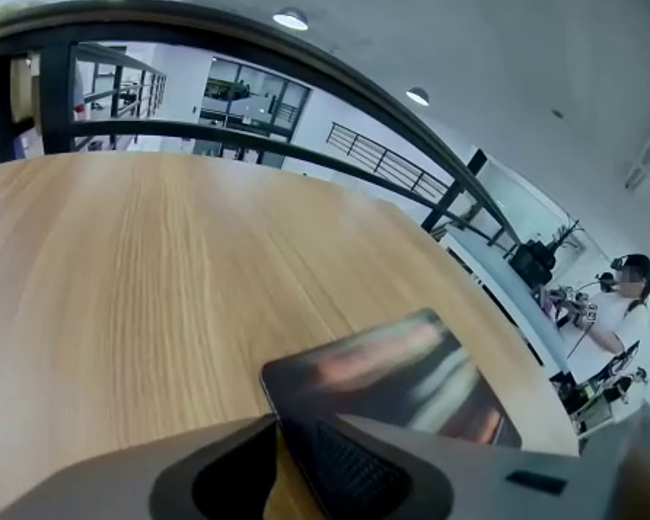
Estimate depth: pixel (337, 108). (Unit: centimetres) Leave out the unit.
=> 606.3
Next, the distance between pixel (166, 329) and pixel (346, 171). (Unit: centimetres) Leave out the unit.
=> 70.3
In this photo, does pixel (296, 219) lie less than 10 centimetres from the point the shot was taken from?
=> no
